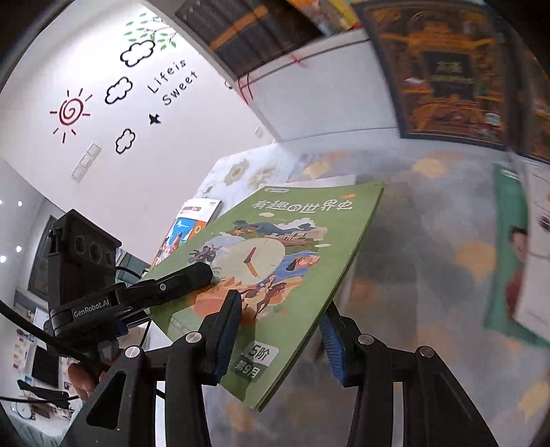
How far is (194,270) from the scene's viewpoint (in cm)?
14.9

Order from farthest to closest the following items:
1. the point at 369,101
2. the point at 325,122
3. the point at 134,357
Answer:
1. the point at 325,122
2. the point at 369,101
3. the point at 134,357

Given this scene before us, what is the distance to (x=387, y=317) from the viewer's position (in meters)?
0.177

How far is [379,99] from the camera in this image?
0.851ft

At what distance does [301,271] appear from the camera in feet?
0.452

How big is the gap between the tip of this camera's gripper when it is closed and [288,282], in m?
0.014

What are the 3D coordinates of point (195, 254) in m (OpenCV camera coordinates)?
(-0.079, 0.011, 0.193)

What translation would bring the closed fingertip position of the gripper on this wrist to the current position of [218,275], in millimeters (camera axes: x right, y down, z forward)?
(-47, -11, 32)

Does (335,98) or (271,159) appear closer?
(335,98)

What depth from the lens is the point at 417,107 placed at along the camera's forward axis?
209 mm

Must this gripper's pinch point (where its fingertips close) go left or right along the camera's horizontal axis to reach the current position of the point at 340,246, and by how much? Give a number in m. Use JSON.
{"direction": "right", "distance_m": 0.044}

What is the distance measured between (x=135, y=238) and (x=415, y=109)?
4.916ft

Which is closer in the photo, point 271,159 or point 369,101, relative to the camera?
point 369,101

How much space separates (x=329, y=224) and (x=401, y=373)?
0.427 ft

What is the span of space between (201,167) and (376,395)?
1632mm

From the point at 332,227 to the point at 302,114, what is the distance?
319mm

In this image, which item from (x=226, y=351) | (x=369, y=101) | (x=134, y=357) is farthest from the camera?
(x=369, y=101)

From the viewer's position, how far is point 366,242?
0.230 m

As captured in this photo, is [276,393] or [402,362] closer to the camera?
[402,362]

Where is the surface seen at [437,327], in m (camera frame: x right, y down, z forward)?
(0.148, 0.078, 0.142)

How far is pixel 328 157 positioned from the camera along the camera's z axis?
0.349 m

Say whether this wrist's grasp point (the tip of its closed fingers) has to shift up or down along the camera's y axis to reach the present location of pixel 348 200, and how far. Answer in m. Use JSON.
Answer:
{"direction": "up", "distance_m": 0.077}

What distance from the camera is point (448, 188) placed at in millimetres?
195

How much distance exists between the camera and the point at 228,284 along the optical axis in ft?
0.490

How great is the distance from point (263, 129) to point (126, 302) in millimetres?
2038

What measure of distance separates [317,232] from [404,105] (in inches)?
9.96

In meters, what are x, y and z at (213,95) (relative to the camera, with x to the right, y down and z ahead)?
(-0.518, -1.198, 1.362)
